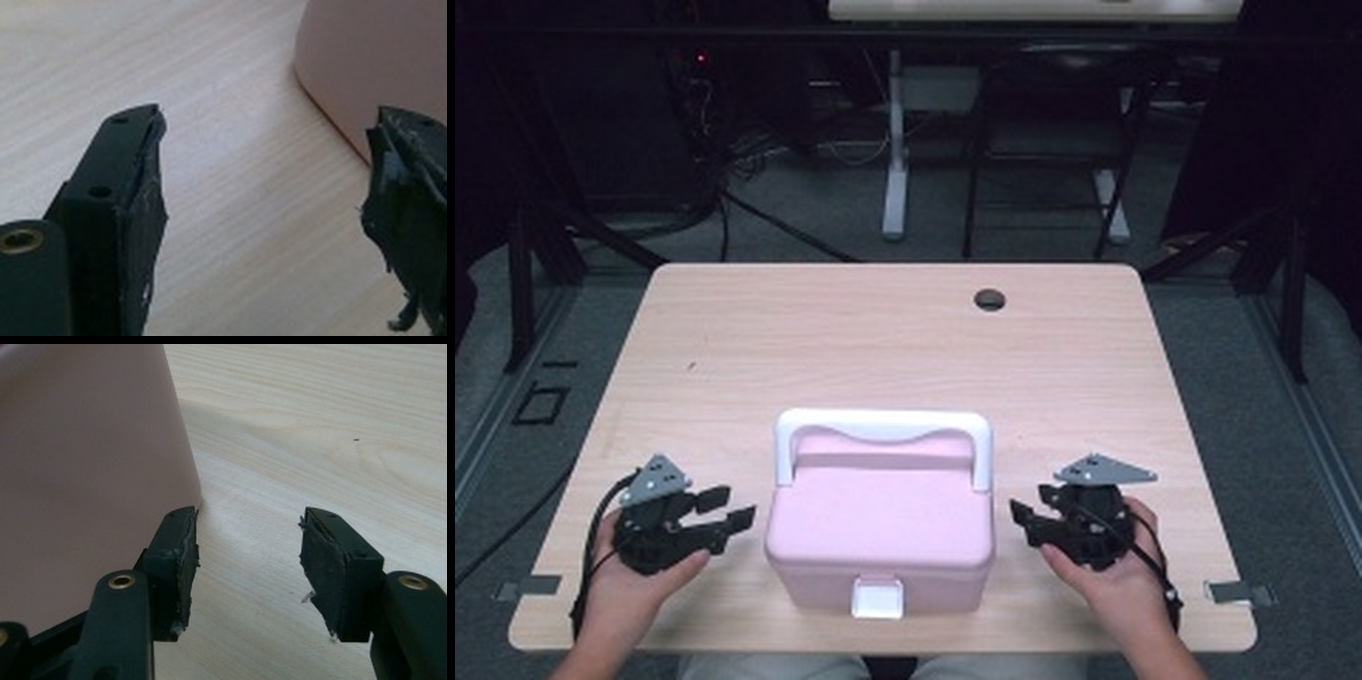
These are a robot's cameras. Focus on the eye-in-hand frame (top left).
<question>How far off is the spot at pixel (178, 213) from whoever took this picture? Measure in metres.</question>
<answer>0.164 metres</answer>
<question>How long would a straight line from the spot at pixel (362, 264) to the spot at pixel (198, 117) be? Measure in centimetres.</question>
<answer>6.9 centimetres</answer>
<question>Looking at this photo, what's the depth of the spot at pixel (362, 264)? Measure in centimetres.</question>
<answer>16.5 centimetres</answer>
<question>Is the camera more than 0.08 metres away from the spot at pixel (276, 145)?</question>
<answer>yes</answer>
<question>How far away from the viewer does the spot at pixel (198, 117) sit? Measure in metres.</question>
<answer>0.182 metres</answer>
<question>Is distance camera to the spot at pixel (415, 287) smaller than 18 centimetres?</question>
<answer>yes</answer>
